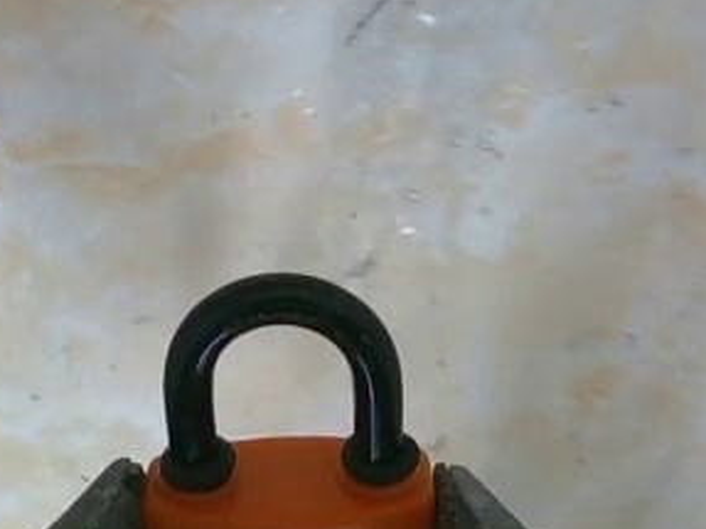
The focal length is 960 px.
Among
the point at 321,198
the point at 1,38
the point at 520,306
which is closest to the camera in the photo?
the point at 1,38

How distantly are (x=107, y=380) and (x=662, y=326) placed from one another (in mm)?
134

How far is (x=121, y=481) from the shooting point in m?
0.133

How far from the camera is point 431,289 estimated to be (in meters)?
0.220

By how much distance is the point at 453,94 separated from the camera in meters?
0.203

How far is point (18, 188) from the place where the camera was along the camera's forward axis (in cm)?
18.9

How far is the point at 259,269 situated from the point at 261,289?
0.278 ft

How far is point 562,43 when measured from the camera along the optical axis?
0.669 ft

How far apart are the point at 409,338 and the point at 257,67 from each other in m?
0.072

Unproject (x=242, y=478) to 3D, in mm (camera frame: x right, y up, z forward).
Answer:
(-16, -30, 134)

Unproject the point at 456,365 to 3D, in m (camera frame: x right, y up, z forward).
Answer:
(0.024, -0.024, 0.230)

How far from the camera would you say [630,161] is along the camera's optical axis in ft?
0.718

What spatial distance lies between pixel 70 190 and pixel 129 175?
1.2 centimetres

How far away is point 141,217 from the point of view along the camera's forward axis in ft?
0.646

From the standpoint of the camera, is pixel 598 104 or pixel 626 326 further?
pixel 626 326

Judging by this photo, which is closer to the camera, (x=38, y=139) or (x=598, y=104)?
(x=38, y=139)

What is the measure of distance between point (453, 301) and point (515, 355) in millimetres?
23

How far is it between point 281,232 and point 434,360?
5.1 centimetres

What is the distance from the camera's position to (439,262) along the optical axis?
0.218 m

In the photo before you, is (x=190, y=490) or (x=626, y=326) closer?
(x=190, y=490)

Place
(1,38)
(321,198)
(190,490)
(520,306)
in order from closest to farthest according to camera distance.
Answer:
1. (190,490)
2. (1,38)
3. (321,198)
4. (520,306)

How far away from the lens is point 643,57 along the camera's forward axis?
209mm

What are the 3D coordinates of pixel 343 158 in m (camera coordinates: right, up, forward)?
(-0.002, 0.021, 0.203)
